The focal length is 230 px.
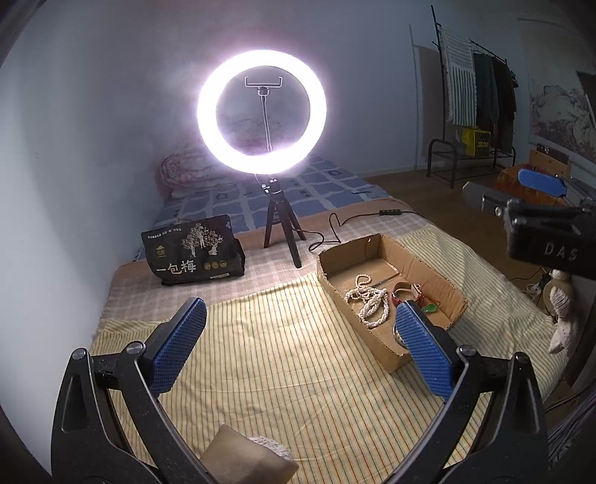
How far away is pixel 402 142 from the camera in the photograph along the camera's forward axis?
193.6cm

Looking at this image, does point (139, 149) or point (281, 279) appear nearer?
point (281, 279)

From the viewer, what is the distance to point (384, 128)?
1.822m

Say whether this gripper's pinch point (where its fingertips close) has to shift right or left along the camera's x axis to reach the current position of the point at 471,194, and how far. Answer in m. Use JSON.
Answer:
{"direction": "right", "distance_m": 0.118}

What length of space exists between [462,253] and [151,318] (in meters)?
0.747

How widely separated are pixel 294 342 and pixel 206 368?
15.7 cm

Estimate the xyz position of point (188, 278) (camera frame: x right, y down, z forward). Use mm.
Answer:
(-262, 103, 497)

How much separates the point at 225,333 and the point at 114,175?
70.4 centimetres

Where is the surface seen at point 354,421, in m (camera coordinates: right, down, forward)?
(0.075, 0.249, 0.225)

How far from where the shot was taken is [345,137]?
5.861 ft

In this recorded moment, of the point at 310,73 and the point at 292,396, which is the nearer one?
the point at 292,396

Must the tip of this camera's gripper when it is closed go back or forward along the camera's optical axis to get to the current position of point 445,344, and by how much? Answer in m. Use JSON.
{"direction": "back", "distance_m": 0.062}

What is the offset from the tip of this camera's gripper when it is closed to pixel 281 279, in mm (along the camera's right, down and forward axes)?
(-37, 62, 364)

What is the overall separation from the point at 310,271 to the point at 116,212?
0.688 m

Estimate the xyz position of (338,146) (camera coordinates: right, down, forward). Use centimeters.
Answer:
(33.2, -74.0, 181.1)

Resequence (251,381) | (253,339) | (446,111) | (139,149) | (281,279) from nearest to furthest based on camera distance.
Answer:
1. (251,381)
2. (253,339)
3. (281,279)
4. (139,149)
5. (446,111)

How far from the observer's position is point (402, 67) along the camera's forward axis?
1.545m

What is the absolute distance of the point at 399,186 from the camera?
1.772 meters

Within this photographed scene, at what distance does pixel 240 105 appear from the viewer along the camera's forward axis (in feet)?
4.267

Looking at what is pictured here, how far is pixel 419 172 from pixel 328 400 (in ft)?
7.626

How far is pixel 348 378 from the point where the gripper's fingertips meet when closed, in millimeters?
246

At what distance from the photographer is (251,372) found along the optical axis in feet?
1.020

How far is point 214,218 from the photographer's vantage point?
0.472 meters

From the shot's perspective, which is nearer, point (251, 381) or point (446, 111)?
point (251, 381)

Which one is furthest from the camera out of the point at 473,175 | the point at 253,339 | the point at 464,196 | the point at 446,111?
the point at 473,175

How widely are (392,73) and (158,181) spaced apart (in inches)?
80.10

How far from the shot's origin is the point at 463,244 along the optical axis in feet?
1.599
